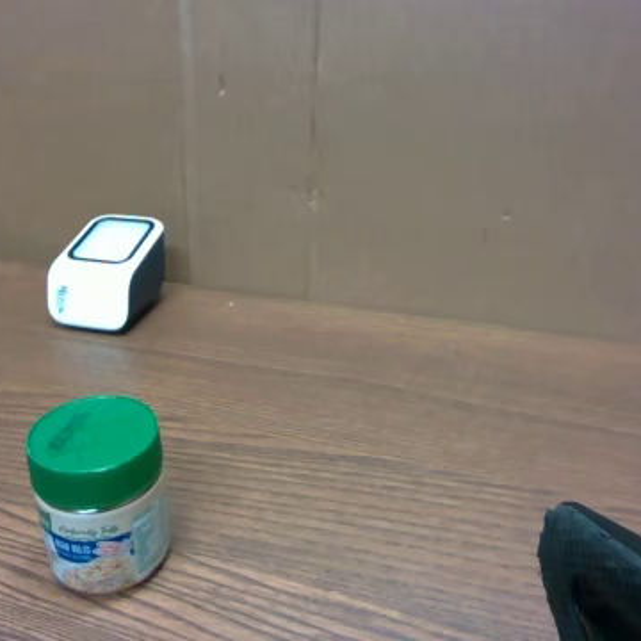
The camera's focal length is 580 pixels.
Along the gripper's pointing direction, the green-lidded jar lies ahead of the fingertips by 14.4 centimetres.
Centering the tool tip on the green-lidded jar calls for a sideways translation of 8.0 centimetres left.
